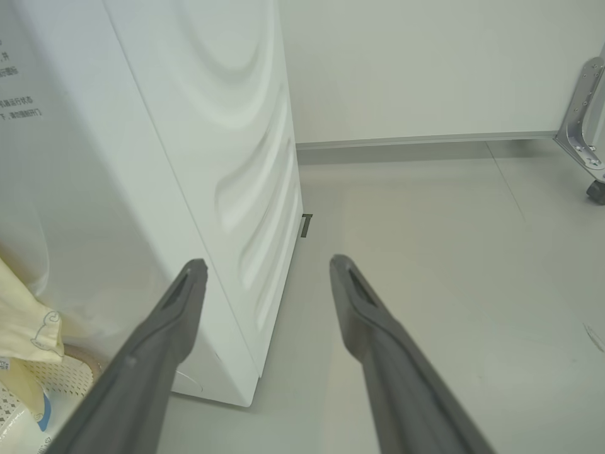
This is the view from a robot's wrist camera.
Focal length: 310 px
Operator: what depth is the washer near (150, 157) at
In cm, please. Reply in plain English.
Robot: From where the picture was taken, the washer near (150, 157) is about 19.8 cm away.
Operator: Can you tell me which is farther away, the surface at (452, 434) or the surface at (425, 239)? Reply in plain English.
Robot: Between the surface at (425, 239) and the surface at (452, 434), the one that lies farther from the camera is the surface at (425, 239).
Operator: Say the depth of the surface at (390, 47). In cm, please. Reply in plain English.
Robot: Looking through the camera, the surface at (390, 47) is about 62.6 cm away.
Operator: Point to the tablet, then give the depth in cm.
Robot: No tablet in view, so I can't say.
